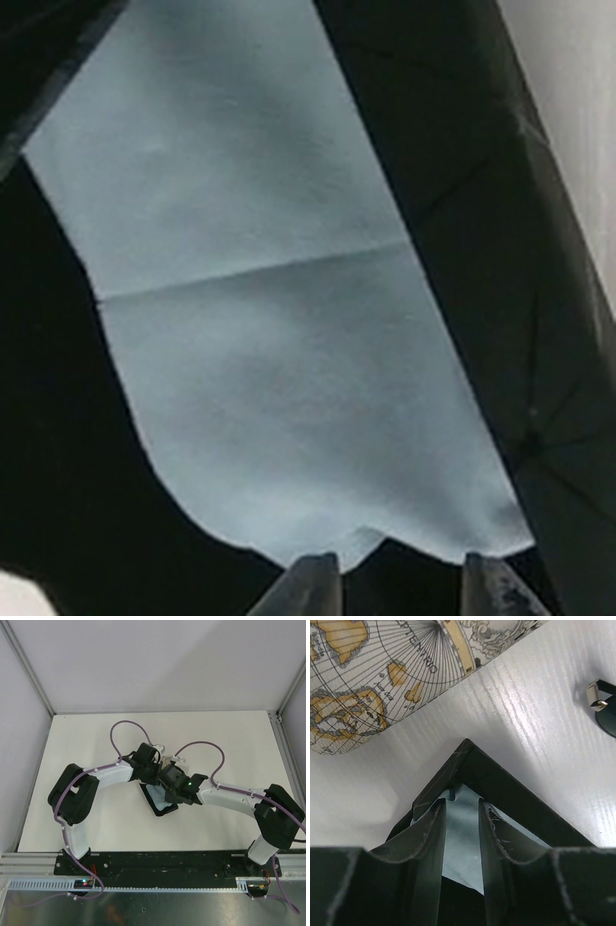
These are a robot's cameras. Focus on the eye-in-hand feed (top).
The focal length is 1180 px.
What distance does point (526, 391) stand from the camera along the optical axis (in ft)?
0.531

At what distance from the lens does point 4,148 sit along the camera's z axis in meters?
0.141

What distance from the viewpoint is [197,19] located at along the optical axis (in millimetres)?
185

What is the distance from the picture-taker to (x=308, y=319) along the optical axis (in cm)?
18.3

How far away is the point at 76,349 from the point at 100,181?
0.094 ft

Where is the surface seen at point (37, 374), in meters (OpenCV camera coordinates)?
(-0.046, 0.012, 0.208)

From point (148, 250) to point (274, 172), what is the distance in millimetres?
28

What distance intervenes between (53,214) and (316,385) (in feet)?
0.188

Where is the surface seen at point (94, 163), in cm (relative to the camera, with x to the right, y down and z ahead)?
(-3.4, -2.3, 19.8)

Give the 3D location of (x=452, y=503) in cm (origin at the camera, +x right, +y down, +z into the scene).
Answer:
(2.2, 3.0, 17.4)

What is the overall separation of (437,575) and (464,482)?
0.032 m

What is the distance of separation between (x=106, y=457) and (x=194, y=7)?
0.075 meters

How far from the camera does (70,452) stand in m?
0.206

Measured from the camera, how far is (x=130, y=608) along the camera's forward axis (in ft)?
0.680

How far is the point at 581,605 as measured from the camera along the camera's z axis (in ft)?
0.554

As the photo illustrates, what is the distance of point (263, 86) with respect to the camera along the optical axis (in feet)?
0.592

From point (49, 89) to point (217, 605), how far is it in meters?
0.097

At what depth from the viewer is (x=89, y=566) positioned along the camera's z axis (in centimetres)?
20.9
